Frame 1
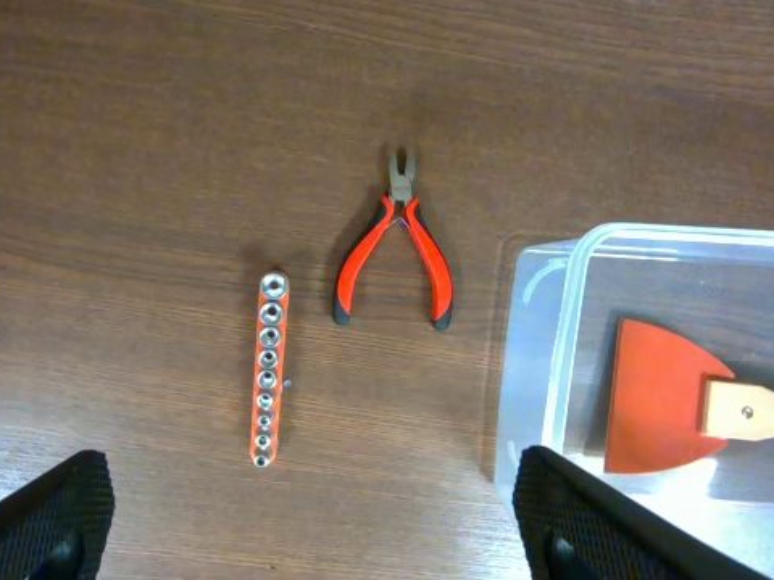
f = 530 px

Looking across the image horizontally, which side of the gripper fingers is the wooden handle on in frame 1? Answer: Right.
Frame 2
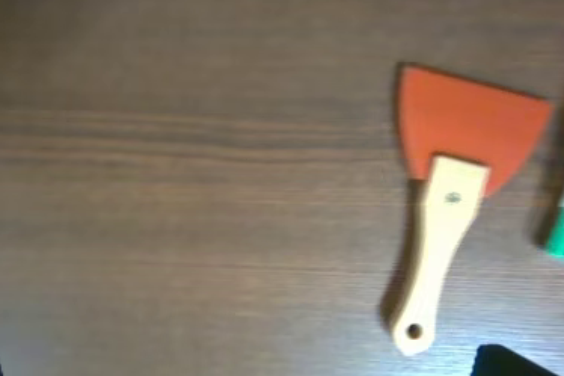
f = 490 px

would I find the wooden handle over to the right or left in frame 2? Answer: Right.
